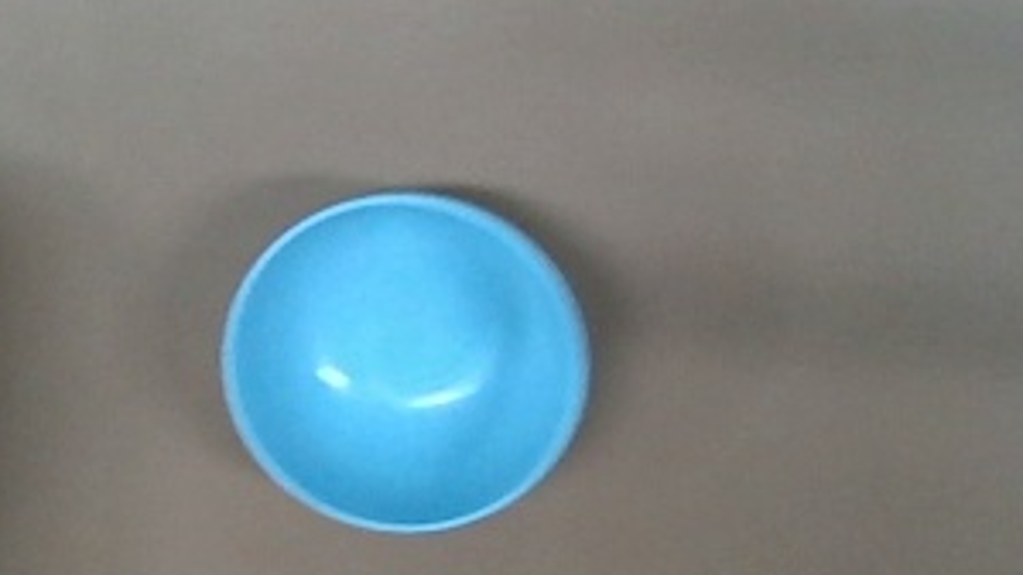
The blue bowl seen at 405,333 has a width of 13.9 cm.
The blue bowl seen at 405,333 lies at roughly 54.6 cm from the camera.
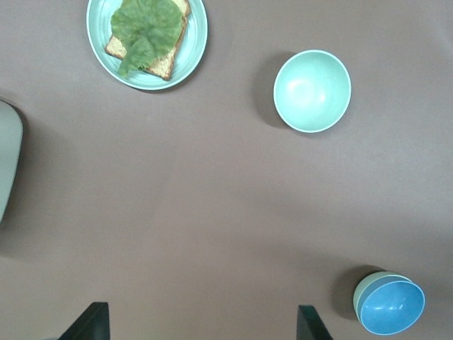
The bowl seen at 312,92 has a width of 13.7 cm.
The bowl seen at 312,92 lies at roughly 58.2 cm from the camera.
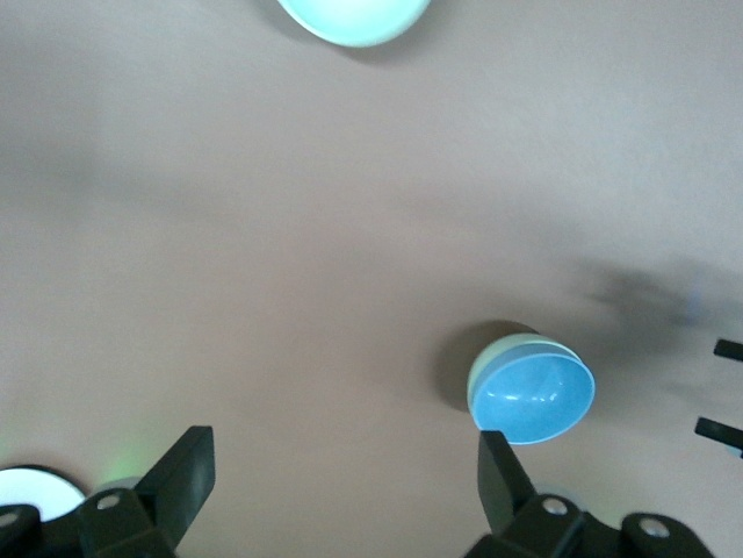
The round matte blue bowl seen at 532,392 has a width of 13.2 cm.
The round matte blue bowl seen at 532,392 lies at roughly 52.9 cm from the camera.
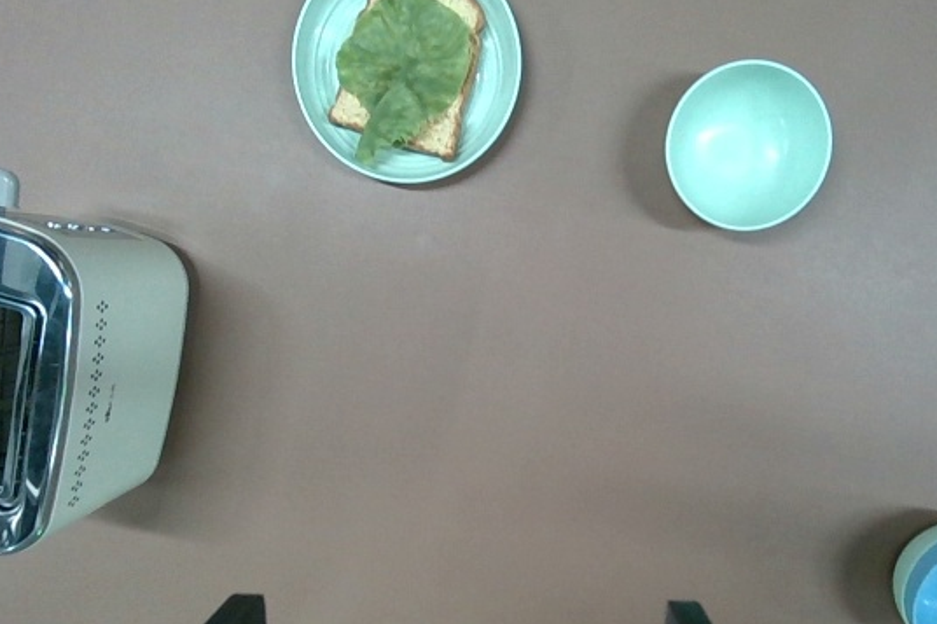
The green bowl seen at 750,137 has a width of 13.5 cm.
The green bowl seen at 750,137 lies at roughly 58.7 cm from the camera.
